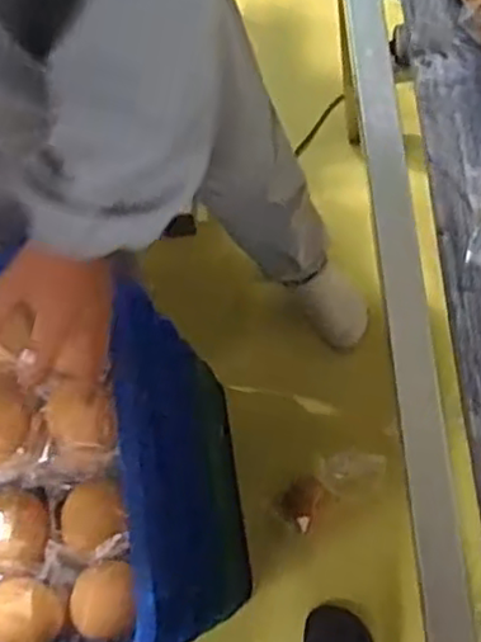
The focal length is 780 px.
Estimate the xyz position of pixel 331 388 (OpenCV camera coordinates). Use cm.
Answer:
(17.0, 12.3, 140.3)

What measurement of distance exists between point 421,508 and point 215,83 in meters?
0.41

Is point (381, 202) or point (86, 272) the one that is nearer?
point (86, 272)

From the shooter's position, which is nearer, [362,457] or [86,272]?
[86,272]

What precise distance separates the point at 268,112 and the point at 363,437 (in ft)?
2.05

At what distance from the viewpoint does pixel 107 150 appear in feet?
2.01

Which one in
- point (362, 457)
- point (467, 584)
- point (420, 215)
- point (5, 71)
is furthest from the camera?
point (362, 457)

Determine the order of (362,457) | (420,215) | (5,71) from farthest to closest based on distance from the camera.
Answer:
(362,457), (420,215), (5,71)

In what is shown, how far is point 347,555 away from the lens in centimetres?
134.6

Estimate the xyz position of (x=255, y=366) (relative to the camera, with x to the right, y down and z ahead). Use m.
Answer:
(0.035, 0.083, 1.439)

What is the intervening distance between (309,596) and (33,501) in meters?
0.66

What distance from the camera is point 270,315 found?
1.44 m

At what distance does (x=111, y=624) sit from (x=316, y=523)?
1.991 feet

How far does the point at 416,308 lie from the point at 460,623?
0.28 meters

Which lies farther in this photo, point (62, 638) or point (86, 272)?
point (62, 638)

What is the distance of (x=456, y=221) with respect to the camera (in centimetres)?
75.5

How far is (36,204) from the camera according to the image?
0.65 metres

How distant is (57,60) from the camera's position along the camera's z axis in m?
0.54

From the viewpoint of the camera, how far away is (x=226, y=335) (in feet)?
4.76

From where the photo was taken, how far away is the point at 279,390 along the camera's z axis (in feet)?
4.69

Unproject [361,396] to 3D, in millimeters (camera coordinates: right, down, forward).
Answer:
(220, 136, 1380)

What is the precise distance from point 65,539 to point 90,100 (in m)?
0.48

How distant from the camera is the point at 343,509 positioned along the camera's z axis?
1.35 m
